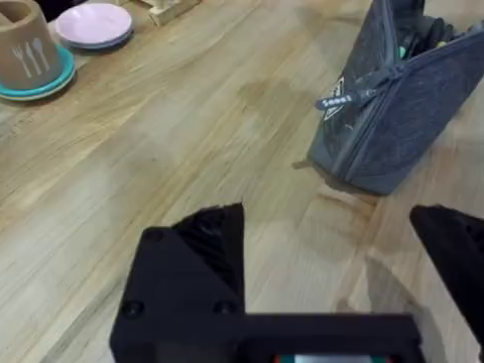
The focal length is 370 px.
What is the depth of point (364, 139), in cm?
26.1
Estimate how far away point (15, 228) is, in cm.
26.7
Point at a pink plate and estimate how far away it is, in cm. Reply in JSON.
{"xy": [95, 24], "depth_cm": 40.4}
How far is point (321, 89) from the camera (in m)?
0.375
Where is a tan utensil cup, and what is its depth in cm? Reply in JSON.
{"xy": [18, 45], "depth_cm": 30.3}
